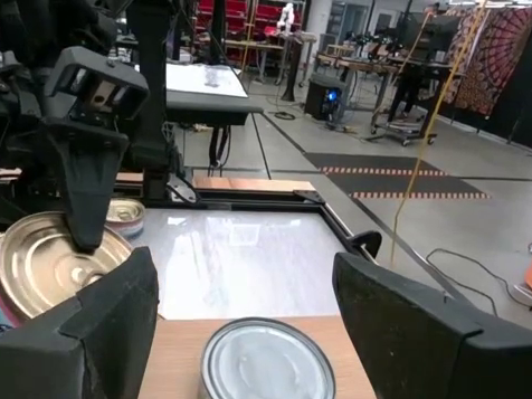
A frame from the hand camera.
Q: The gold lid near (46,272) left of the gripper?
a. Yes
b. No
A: a
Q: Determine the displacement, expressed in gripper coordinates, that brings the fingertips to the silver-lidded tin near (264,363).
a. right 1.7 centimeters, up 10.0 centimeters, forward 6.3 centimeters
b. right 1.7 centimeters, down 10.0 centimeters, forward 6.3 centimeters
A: b
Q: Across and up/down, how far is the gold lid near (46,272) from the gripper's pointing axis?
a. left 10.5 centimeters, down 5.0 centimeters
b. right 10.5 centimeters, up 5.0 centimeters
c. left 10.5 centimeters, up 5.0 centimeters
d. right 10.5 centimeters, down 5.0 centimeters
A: a
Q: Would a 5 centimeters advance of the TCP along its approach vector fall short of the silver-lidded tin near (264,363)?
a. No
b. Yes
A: b
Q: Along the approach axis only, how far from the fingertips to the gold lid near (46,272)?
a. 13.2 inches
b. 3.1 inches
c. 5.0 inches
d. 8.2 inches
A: b
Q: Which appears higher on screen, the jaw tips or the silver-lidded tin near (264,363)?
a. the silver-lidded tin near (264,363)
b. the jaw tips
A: b
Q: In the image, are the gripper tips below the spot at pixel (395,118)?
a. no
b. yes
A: b
